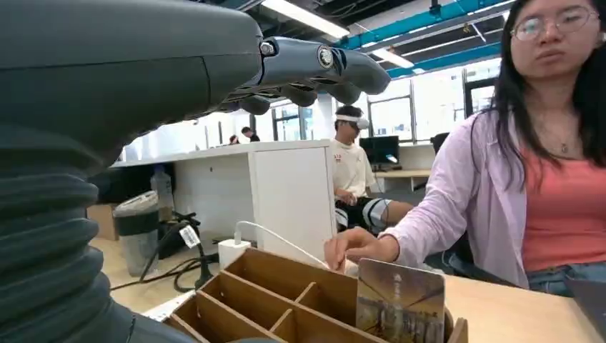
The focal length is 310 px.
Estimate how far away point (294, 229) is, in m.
0.568
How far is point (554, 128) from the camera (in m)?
0.584
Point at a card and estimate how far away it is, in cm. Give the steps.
Location: (400, 301)
Endpoints: (357, 299), (444, 305)
Span in pixels = √((444 - 357)² + (305 - 299)²) = 87 px
Physical span ≈ 5.3 cm
Depth = focal length · physical span / span in pixels = 310 · 5.3 / 87 = 18.9 cm
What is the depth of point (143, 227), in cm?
63.2
